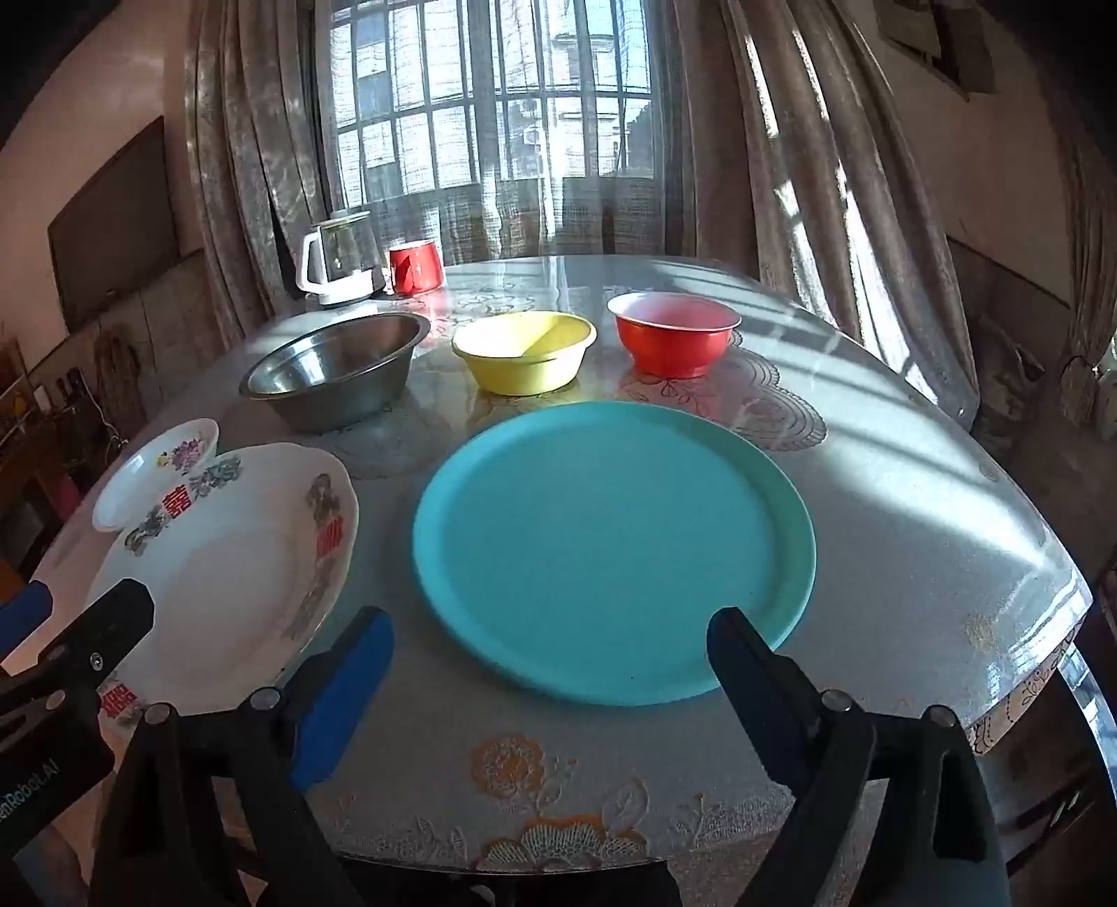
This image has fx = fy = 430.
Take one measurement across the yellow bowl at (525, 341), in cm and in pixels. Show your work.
Physical size ~ 9.1 cm
Opposite edges: (461, 358), (585, 349)
Size in pixels = sqrt((585 - 461)**2 + (358 - 349)**2) = 124 px
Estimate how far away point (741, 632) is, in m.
0.09
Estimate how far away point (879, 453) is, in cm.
25.9
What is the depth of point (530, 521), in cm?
22.2
